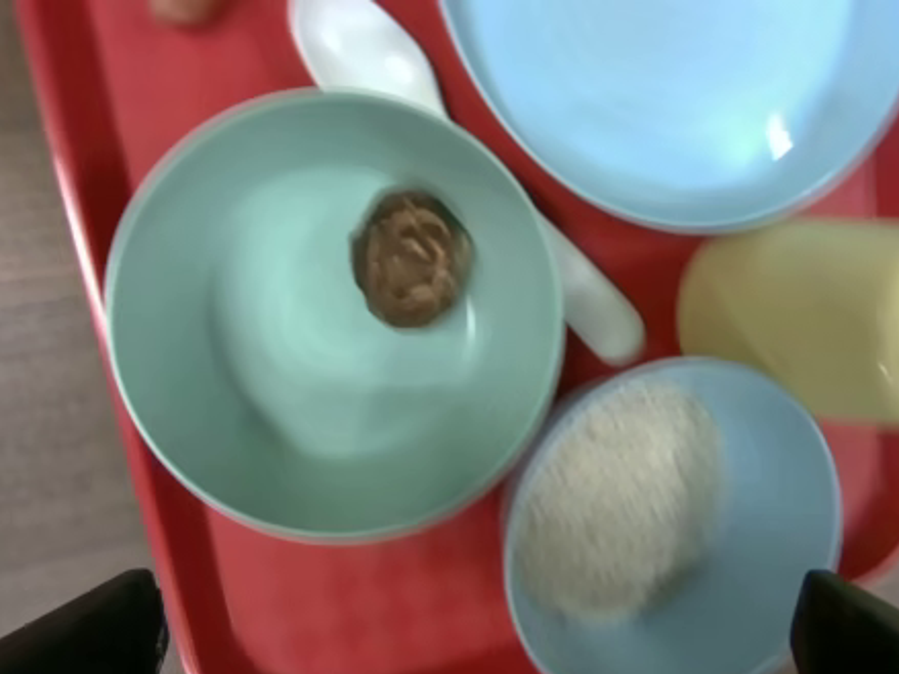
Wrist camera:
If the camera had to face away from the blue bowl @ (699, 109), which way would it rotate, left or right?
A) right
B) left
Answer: B
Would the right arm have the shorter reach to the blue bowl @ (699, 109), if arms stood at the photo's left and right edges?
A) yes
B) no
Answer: A
